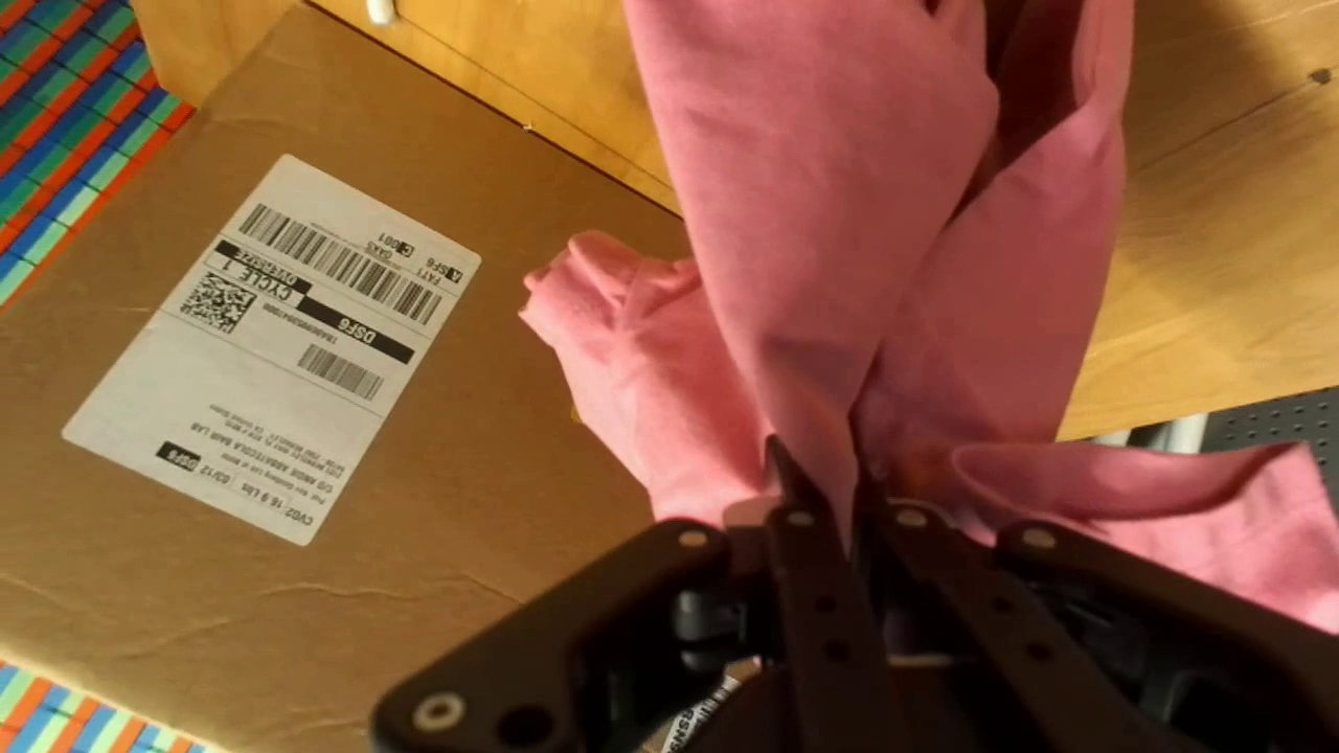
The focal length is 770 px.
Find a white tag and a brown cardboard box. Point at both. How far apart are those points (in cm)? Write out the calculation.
White tag: pixel (239, 404), depth ≈ 31.8 cm
Brown cardboard box: pixel (239, 631), depth ≈ 29.4 cm
Gap across the image ≈ 8.7 cm
Depth gap = 31.8 - 29.4 = 2.4 cm
Total distance = sqrt(gap across the image^2 + depth gap^2) = sqrt(8.7^2 + 2.4^2) = 9.0 cm
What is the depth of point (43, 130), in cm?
72.9
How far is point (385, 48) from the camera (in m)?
0.399
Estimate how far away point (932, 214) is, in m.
0.193
